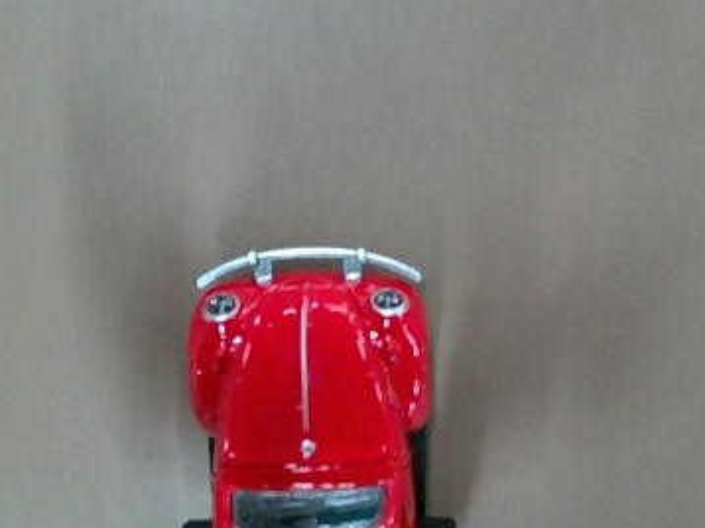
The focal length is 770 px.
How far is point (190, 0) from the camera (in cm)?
14.5
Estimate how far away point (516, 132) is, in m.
0.15
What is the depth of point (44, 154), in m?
0.15
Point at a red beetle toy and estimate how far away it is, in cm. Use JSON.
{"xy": [312, 393], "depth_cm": 13.4}
